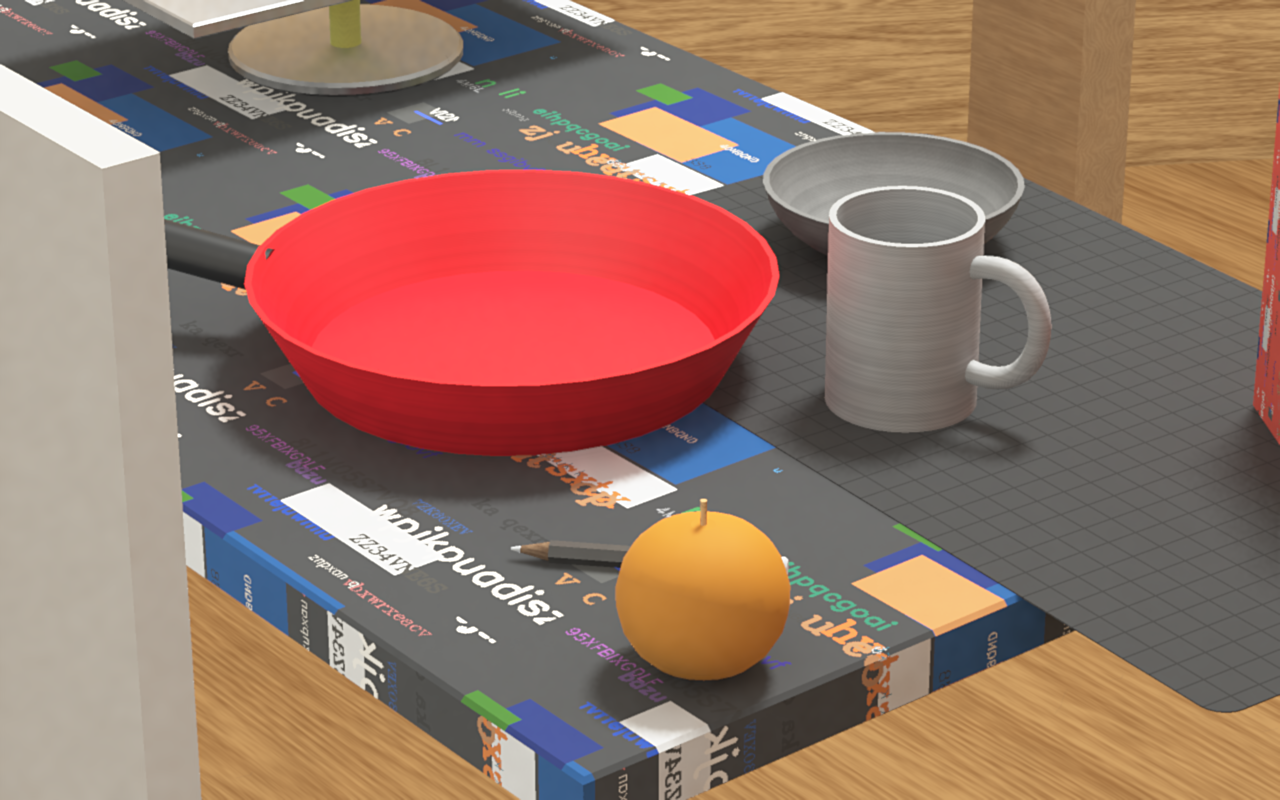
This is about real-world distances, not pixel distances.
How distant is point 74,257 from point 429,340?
0.545 metres

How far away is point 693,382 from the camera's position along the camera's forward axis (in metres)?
1.541

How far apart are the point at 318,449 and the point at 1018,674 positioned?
165.0cm

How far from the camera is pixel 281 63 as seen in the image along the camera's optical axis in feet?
6.376

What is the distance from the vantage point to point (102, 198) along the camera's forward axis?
1.063 meters

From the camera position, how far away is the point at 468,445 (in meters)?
1.527

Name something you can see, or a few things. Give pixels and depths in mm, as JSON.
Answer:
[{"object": "mug", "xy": [916, 310], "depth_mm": 1526}]

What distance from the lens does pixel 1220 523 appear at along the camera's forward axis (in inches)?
58.06

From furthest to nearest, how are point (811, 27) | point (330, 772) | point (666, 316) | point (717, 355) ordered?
point (811, 27), point (330, 772), point (666, 316), point (717, 355)

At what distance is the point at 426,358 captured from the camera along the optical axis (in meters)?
1.610

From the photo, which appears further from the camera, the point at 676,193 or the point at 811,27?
the point at 811,27

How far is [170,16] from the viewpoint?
1.811 m

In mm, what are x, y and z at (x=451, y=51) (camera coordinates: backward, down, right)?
(-1960, -192, -104)

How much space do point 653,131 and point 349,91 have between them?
171 millimetres

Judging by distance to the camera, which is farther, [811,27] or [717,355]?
[811,27]

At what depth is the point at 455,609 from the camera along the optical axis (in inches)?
55.56

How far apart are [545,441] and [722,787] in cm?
145.1

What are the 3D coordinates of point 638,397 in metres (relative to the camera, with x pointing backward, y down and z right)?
(-1.520, -0.001, -0.001)
